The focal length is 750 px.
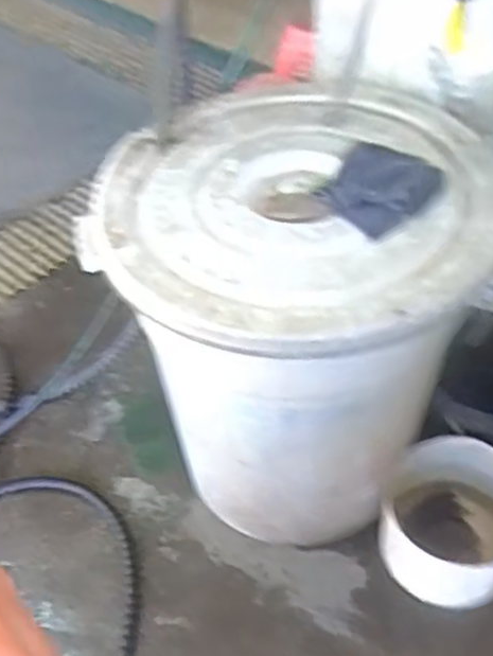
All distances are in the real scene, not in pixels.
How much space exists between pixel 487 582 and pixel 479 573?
55 mm

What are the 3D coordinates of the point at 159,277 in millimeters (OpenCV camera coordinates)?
(-129, -73, 1112)

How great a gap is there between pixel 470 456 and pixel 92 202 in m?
0.86

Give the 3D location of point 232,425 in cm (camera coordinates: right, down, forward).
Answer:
(-2.4, 16.6, 125.7)

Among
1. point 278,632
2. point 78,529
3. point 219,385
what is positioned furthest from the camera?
point 78,529

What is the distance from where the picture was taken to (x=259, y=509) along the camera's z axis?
150.0cm

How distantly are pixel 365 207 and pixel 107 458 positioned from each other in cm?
95.6

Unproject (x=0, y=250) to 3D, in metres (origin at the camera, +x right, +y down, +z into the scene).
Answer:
(-0.823, -0.255, 2.516)

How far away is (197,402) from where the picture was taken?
1222mm

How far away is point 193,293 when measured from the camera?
3.516ft

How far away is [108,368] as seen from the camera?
198.4cm

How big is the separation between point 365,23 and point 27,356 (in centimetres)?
122.6

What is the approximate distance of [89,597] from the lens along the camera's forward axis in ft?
5.01

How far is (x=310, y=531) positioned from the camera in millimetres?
1516

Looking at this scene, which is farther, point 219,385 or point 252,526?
point 252,526

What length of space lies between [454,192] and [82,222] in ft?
1.87

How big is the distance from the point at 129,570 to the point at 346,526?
48.2 cm

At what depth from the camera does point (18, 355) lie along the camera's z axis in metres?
2.08

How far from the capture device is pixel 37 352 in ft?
6.67

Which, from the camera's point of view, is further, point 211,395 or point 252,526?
point 252,526

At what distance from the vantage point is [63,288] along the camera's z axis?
2295mm

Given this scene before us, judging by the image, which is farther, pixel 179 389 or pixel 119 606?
pixel 119 606

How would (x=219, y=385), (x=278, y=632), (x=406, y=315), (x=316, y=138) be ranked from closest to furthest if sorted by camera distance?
(x=406, y=315) → (x=219, y=385) → (x=316, y=138) → (x=278, y=632)
